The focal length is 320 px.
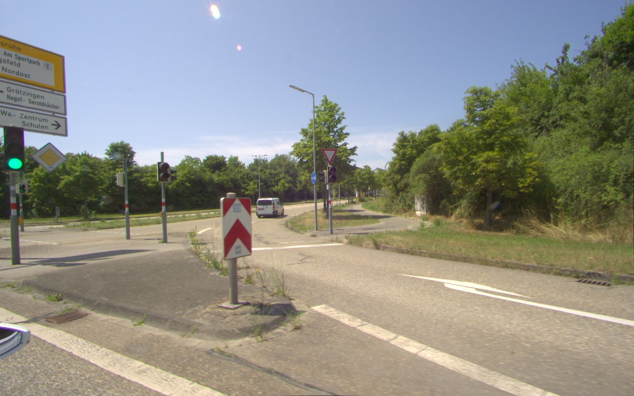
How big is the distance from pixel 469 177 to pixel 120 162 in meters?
50.4

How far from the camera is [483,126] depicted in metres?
14.5

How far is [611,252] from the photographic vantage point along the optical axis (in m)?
8.36

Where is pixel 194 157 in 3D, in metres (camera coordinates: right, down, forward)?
(-24.69, -8.95, 65.05)

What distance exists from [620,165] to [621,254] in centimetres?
559

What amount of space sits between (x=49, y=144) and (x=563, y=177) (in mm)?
18641

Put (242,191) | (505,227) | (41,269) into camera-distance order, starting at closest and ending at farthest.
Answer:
(41,269) → (505,227) → (242,191)

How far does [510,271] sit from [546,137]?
16.3m

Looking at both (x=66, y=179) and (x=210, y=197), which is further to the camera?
(x=210, y=197)

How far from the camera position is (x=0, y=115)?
9718 millimetres

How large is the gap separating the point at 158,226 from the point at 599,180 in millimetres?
24444

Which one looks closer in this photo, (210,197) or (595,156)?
(595,156)

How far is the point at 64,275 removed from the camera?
6.59 meters

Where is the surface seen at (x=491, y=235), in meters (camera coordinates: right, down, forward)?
(7.01, 1.22, 13.06)

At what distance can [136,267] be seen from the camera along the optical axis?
7261 millimetres

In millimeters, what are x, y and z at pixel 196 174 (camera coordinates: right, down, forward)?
(-23251, -5561, 62413)

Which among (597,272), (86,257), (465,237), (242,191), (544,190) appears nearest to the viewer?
(597,272)

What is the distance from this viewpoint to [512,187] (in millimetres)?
14027

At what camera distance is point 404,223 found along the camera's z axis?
64.7 feet

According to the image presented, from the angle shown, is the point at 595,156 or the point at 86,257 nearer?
the point at 86,257

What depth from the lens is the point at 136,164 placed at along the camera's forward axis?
57.7 metres

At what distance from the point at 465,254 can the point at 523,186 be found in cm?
730

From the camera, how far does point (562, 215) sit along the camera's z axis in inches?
515
